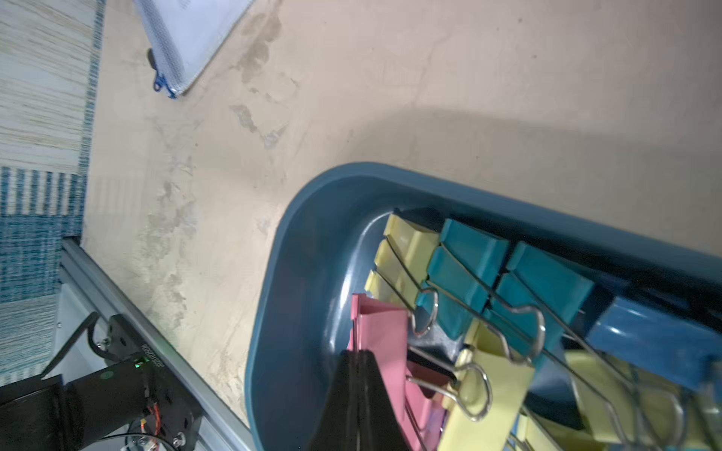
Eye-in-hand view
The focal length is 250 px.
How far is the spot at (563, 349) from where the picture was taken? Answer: That's 4.5 in.
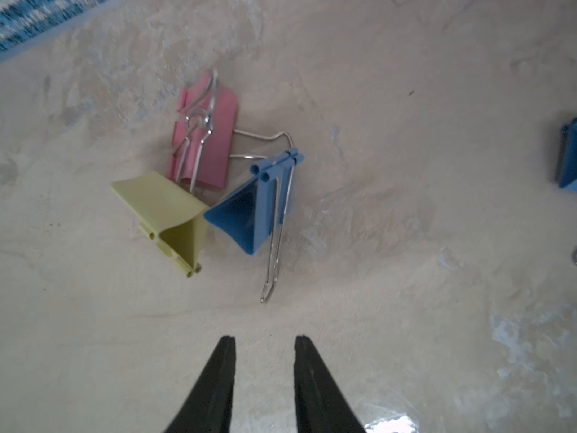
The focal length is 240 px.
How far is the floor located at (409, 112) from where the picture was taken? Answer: That's 5.7 in.
